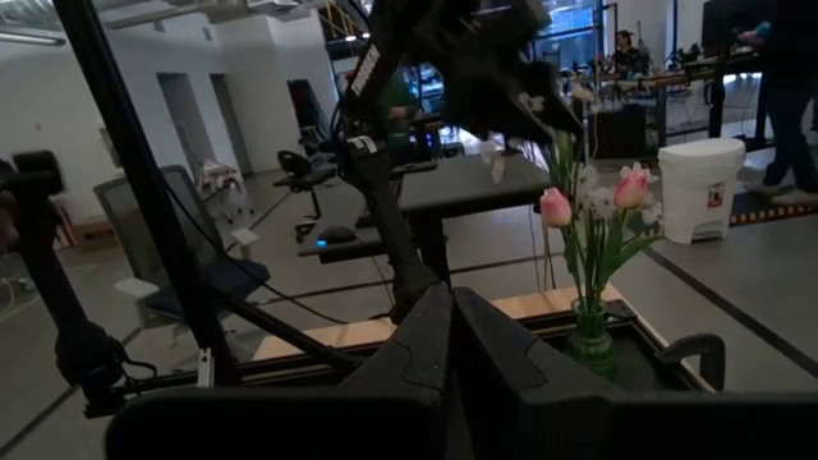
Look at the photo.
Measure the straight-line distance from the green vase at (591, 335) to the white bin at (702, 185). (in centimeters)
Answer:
Estimated: 254.3 centimeters.
